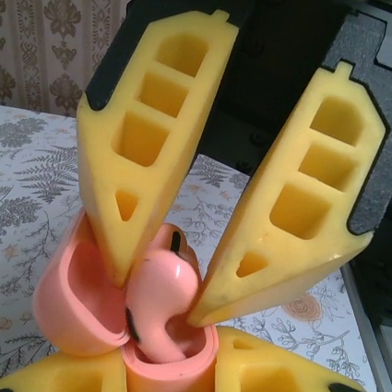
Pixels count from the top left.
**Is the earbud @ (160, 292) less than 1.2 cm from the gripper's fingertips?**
No.

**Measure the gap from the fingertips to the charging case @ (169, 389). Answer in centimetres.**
2.1 cm.

